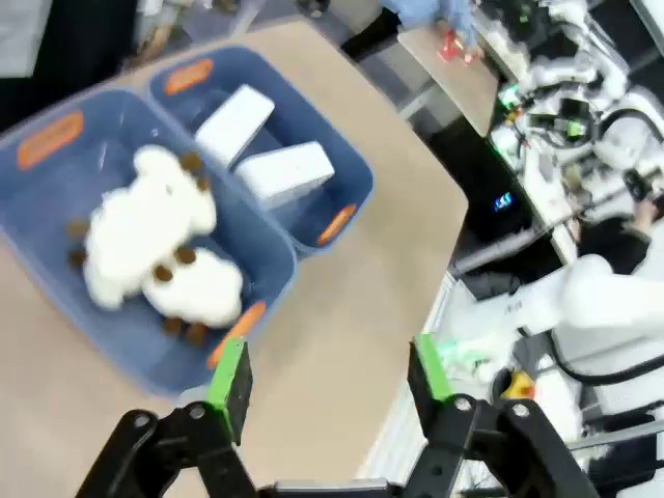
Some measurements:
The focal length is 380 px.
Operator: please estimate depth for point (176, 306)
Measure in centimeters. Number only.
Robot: 32.2
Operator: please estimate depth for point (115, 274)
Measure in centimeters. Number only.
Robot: 27.2
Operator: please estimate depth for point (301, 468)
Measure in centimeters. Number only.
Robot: 37.7
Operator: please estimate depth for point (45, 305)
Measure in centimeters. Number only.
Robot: 28.1
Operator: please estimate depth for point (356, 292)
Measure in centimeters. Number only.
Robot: 53.5
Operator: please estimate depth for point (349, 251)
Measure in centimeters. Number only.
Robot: 55.6
